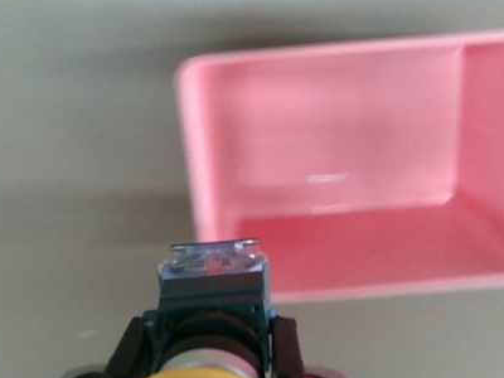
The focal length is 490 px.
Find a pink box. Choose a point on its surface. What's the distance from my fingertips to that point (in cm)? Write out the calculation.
Where the fingertips would meet: at (215, 348), depth ≈ 16.4 cm
Pink box: at (383, 165), depth ≈ 26.8 cm
Forward = object depth - fingertip depth = 26.8 - 16.4 = 10.4 cm
Right of the fingertips ≈ 8.5 cm
Down from the fingertips ≈ -6.3 cm
Straight-line distance = √(forward² + right² + down²) = √(10.4² + 8.5² + (-6.3)²) = 14.8 cm
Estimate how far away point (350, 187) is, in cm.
27.2
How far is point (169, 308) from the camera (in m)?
0.146
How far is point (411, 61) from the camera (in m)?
0.247
